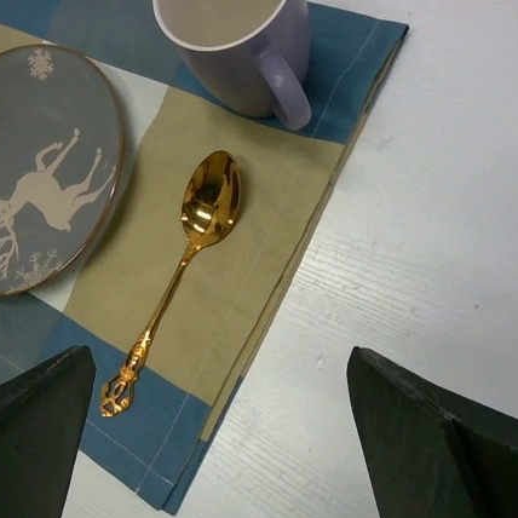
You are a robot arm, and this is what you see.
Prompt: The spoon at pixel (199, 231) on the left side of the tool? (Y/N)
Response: Y.

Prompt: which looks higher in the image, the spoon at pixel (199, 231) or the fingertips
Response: The spoon at pixel (199, 231).

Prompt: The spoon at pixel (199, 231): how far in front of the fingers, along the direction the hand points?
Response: 16.3cm.

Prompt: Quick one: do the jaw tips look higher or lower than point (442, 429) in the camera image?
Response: Higher.

